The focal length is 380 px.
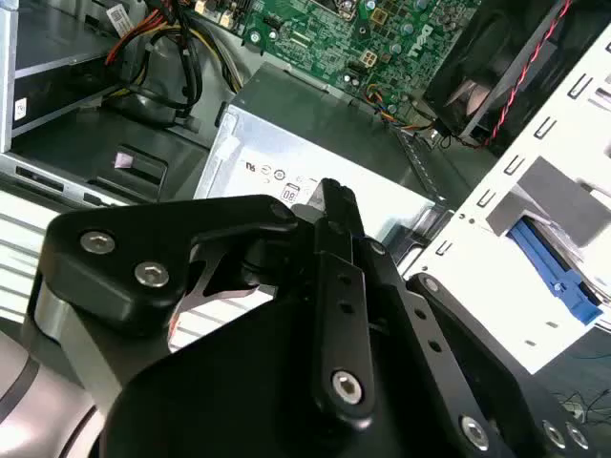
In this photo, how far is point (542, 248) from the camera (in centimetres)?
32.3

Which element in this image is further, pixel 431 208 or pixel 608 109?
pixel 608 109

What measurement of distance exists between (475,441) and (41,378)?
1.531 ft

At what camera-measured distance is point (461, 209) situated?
0.208 m

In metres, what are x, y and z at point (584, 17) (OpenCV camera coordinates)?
(0.128, -0.095, 0.171)

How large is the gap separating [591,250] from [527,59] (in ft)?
0.499

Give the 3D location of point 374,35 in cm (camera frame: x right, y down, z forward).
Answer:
(5.6, -15.4, 30.2)

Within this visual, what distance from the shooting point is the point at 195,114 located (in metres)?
0.351

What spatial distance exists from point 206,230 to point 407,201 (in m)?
0.156

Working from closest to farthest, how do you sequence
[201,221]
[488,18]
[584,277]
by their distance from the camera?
[201,221], [488,18], [584,277]

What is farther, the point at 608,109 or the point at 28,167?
the point at 608,109

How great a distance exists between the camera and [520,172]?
196 mm

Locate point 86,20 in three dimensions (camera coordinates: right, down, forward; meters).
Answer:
(-0.180, -0.170, 0.308)

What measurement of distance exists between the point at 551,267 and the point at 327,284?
0.294m

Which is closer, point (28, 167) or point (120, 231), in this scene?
point (120, 231)

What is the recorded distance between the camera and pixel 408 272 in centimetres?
23.4

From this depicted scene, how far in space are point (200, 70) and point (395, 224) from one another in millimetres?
208

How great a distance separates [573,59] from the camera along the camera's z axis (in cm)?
17.0

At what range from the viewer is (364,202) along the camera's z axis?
225 millimetres

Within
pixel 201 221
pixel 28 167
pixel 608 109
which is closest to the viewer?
pixel 201 221

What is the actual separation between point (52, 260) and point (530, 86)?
8.30 inches

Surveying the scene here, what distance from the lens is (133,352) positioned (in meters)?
0.071

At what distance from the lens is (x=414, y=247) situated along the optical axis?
0.227 meters
